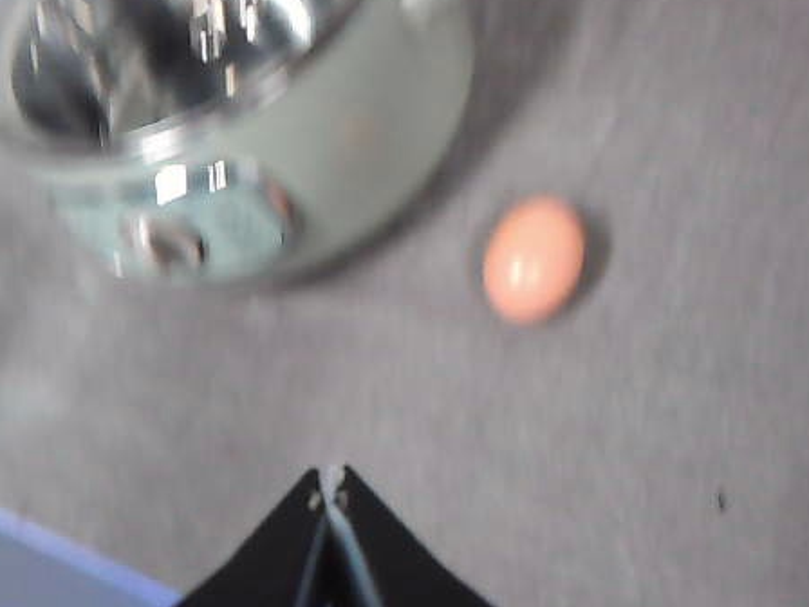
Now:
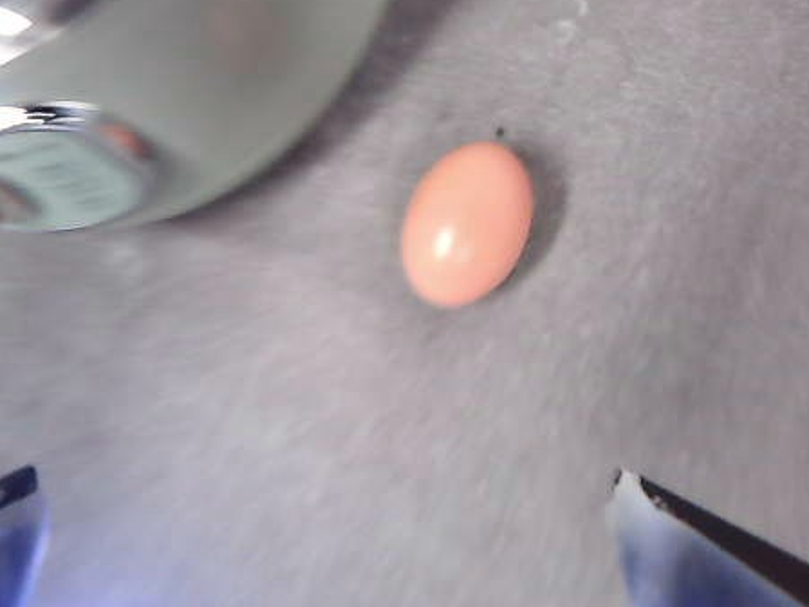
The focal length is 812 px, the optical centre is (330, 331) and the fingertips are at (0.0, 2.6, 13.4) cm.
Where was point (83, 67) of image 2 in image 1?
[254, 144]
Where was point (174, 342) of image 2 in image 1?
[299, 370]
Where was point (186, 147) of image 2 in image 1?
[319, 209]
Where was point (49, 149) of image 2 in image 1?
[222, 201]
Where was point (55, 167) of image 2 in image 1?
[225, 216]
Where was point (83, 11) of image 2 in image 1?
[258, 105]
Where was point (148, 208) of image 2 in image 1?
[288, 258]
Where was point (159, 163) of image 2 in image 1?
[299, 222]
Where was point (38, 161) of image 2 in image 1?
[213, 211]
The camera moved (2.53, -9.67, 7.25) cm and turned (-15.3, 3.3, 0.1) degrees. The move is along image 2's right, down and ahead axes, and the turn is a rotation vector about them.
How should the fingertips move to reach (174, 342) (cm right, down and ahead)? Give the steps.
Match in image 1: (299, 370)
Lens distortion: small
Corrected for the turn = (299, 370) rotated by (15.3, -3.3, -0.1) degrees = (250, 150)
Shift in y = 150 - 342 = -192 px
Pixels from centre = 150 - 331 = -181 px
Depth = (focal length * move down - pixels from centre * move ahead) / shift = (812 * (-9.67) - (-181) * 7.25) / (-192) = (-7852.04 - (-1312.25)) / (-192) = -6539.79 / (-192) = 34.1 cm
Right of the camera = (x - centre x) * depth / focal length = (174 - 330) * 34.1 / 812 = -6.6 cm
Down from the camera = (y - centre y) * depth / focal length = (342 - 331) * 34.1 / 812 = 0.5 cm
Offset = (right, down, depth) - fingertips = (-6.6, 0.5, 34.1) - (0.0, 2.6, 13.4) = (-6.6, -2.1, 20.7) cm
Between the fingers? no
